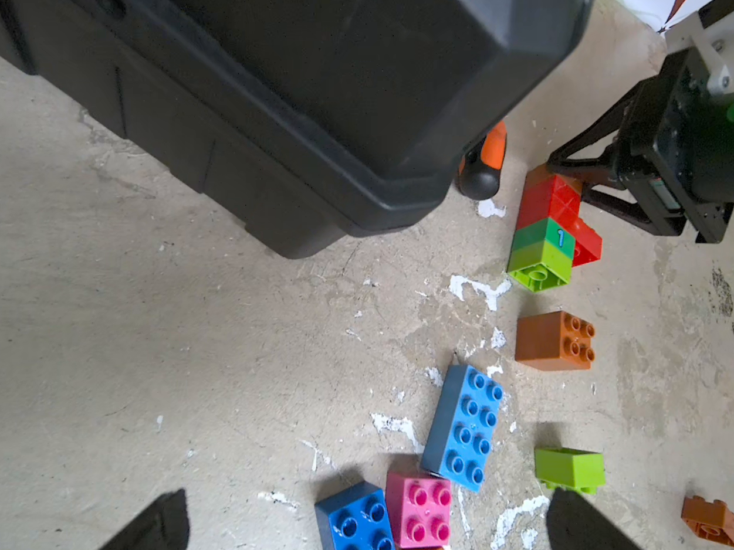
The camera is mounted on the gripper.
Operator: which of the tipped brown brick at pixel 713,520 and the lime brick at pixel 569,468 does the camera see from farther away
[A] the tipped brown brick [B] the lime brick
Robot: [A] the tipped brown brick
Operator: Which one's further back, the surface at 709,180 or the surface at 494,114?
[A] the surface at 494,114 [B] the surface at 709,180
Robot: [B] the surface at 709,180
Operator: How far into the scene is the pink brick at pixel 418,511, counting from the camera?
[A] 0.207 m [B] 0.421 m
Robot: [A] 0.207 m
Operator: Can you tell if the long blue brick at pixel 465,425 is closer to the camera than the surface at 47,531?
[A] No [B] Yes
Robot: [A] No
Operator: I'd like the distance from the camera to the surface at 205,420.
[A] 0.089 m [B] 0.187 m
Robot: [B] 0.187 m
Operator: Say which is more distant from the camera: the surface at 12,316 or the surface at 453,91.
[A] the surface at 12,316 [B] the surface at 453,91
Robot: [A] the surface at 12,316
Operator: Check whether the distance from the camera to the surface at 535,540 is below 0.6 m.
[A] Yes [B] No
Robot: [A] Yes
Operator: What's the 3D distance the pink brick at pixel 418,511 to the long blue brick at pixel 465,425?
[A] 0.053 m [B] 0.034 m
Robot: [A] 0.053 m
